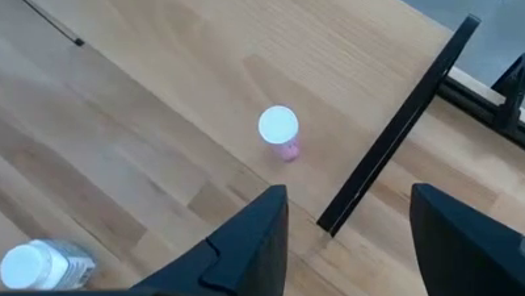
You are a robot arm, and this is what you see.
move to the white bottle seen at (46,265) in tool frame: 263 millimetres to the left, then 201 millimetres down, then 227 millimetres forward
